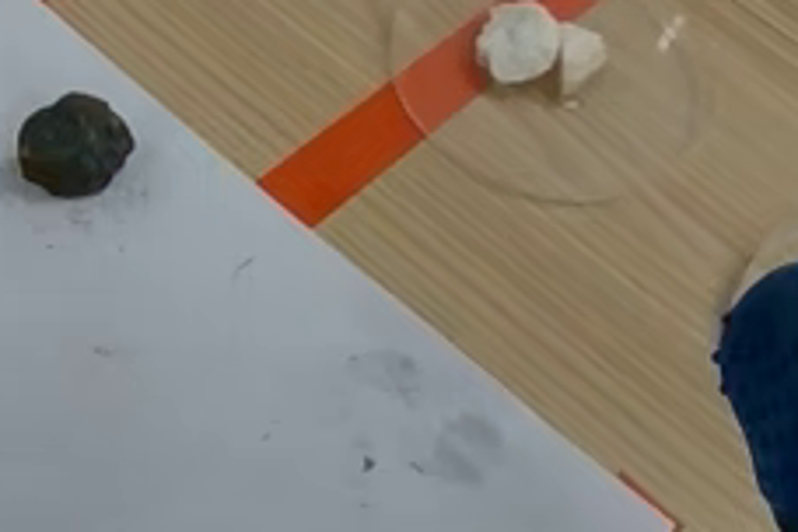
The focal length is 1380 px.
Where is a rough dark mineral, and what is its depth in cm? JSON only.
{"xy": [78, 141], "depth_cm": 33.4}
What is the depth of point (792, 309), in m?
0.10
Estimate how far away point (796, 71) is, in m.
0.41
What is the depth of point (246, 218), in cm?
34.8
